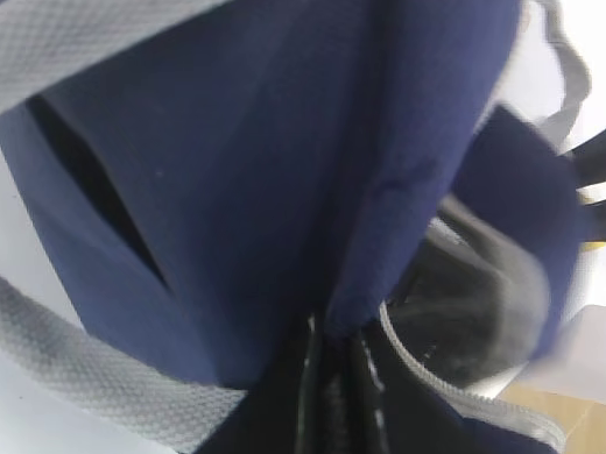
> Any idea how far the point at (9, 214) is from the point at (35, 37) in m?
Going straight from the point at (9, 214) to the point at (35, 37) covers 0.158 m.
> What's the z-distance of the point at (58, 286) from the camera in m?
Along the camera's viewing axis, the point at (58, 286) is 0.244 m out.
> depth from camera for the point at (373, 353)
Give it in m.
Measured from the camera, the point at (373, 353) is 0.100 m away.
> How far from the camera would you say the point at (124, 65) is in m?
The point at (124, 65) is at a depth of 0.113 m.
